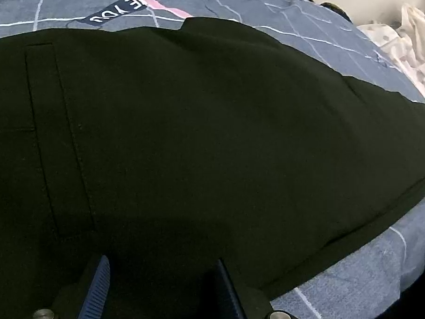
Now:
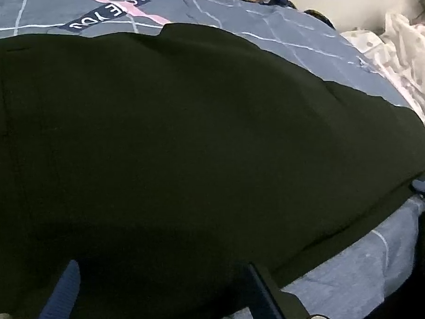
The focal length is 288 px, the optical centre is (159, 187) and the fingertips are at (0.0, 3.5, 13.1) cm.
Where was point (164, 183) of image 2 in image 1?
[191, 179]
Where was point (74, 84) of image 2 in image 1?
[99, 81]
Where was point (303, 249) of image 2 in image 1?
[323, 246]
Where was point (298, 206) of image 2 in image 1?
[319, 202]
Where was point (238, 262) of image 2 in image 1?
[260, 258]
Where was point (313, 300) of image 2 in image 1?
[331, 295]
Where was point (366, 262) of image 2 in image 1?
[383, 259]
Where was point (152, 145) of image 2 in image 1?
[179, 142]
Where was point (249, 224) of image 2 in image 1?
[273, 220]
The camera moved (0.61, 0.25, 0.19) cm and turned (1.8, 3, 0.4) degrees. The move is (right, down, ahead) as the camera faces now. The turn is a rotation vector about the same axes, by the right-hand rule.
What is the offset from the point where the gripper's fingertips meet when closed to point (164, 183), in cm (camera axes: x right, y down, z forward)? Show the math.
Match in image 1: (191, 179)
Lens distortion: small
Without the rotation = (191, 179) rotated by (-1.8, -3, -0.4) degrees = (176, 188)
Shift in x = 176 - 164 = 12 px
Pixels from centre = 176 - 159 = 17 px
Depth = (focal length · move right - pixels from centre · move ahead) / shift = (288 · 0.61 - 17 · 0.19) / 12 = (175.68 - 3.23) / 12 = 172.45 / 12 = 14.4 cm
Right of the camera = (x - centre x) · depth / focal length = (164 - 159) · 14.4 / 288 = 0.2 cm
Down from the camera = (y - centre y) · depth / focal length = (183 - 187) · 14.4 / 288 = -0.2 cm
From the fingertips = (right, down, depth) - fingertips = (0.2, -0.2, 14.4) - (0.0, 3.5, 13.1) = (0.2, -3.7, 1.3) cm
Would the fingertips close on that exact spot? no
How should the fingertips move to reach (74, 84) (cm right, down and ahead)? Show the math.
Match in image 1: (99, 81)
Lens distortion: too large to triangulate
Depth ≈ 14.6 cm
Right of the camera ≈ -4.7 cm
Down from the camera ≈ -5.6 cm
From the fingertips = (right, down, depth) - fingertips = (-4.7, -5.6, 14.6) - (0.0, 3.5, 13.1) = (-4.7, -9.1, 1.5) cm
Would the fingertips close on that exact spot? no
